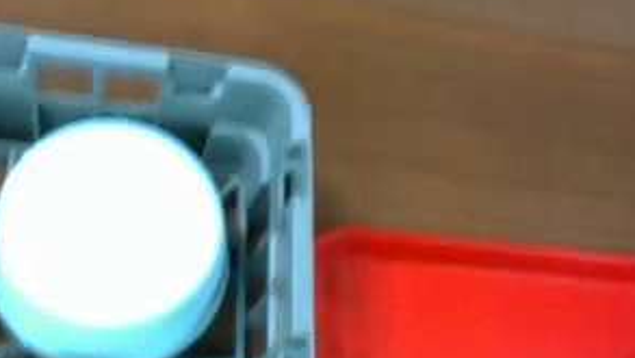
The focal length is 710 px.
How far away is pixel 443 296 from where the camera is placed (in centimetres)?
42.9

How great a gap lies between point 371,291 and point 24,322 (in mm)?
205

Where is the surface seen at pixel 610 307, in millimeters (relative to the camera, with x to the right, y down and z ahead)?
(184, 82, 462)

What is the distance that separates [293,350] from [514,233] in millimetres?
225

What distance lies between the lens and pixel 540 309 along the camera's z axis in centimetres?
44.6

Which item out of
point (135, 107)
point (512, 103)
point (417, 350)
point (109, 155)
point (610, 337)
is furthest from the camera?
point (512, 103)

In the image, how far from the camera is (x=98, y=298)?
276 mm

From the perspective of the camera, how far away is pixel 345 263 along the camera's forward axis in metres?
0.418

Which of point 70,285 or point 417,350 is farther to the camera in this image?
point 417,350

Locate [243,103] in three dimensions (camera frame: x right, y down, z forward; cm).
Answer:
(-3.8, -3.8, 36.4)

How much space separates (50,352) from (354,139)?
0.247 m

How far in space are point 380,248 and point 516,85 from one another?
183 mm

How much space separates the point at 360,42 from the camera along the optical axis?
0.507m

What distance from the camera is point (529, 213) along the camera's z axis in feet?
1.577

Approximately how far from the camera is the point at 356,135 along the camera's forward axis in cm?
46.9

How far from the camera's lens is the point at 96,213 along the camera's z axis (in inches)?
11.43

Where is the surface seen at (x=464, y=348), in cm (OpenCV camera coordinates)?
(8.6, 10.0, 41.7)

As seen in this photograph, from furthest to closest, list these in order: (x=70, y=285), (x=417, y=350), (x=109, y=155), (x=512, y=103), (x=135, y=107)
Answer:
(x=512, y=103) → (x=417, y=350) → (x=135, y=107) → (x=109, y=155) → (x=70, y=285)

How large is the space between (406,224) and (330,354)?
0.337 feet

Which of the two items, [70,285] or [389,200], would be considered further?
[389,200]

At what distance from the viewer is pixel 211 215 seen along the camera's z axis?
309 millimetres

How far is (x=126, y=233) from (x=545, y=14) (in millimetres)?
379

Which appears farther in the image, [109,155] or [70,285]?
[109,155]
